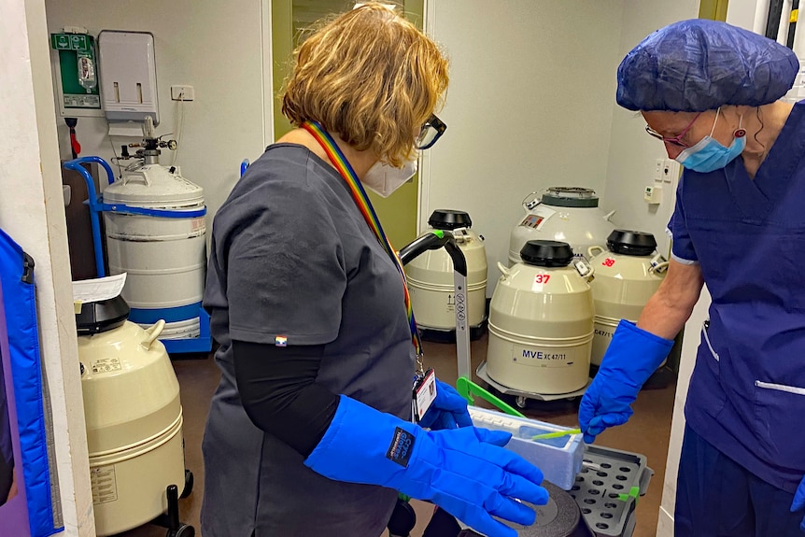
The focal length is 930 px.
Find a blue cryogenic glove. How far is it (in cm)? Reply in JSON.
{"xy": [620, 378], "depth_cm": 175.3}
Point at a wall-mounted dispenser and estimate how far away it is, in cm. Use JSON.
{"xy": [128, 76], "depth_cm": 342.7}
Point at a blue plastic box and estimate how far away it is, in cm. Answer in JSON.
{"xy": [538, 451], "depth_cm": 173.7}
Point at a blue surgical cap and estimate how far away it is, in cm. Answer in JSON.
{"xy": [703, 69], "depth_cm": 144.8}
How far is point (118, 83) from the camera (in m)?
3.43
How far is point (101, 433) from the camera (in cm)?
204.8
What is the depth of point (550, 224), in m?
3.49
